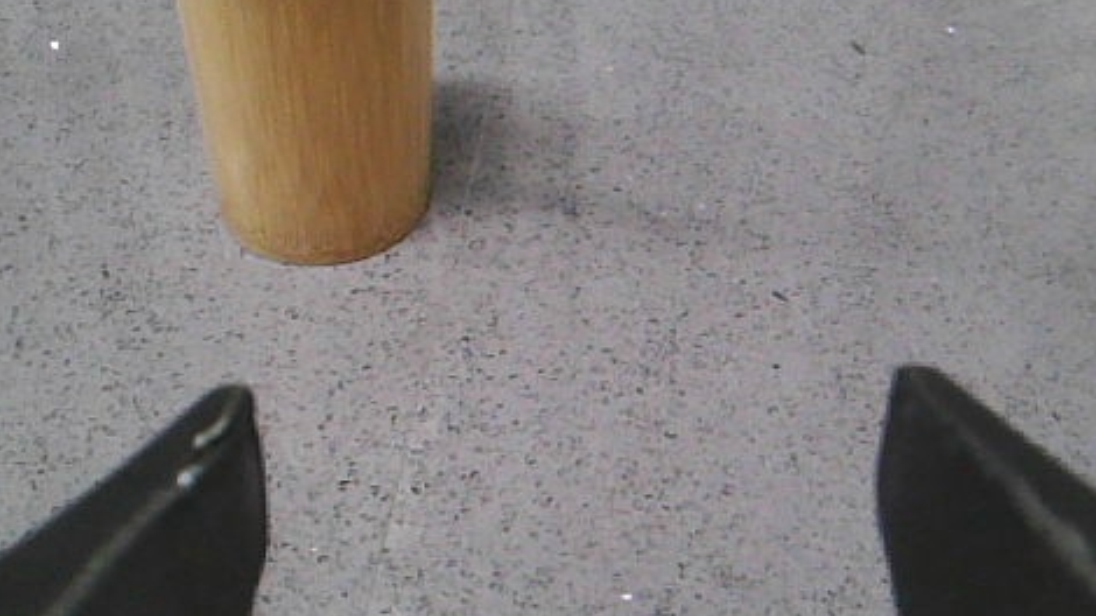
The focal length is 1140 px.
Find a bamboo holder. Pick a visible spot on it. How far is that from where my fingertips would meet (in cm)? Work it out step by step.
Where the fingertips would meet: pixel (597, 462), depth ≈ 11.7 cm
Bamboo holder: pixel (304, 47), depth ≈ 34.7 cm
Ahead = object depth - fingertip depth = 34.7 - 11.7 = 23.0 cm
Right of the fingertips ≈ -8.3 cm
Down from the fingertips ≈ -6.2 cm
Straight-line distance = √(ahead² + right² + down²) = √(23.0² + (-8.3)² + (-6.2)²) = 25.2 cm
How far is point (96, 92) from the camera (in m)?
0.48
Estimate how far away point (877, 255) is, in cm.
44.2
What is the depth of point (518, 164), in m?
0.47
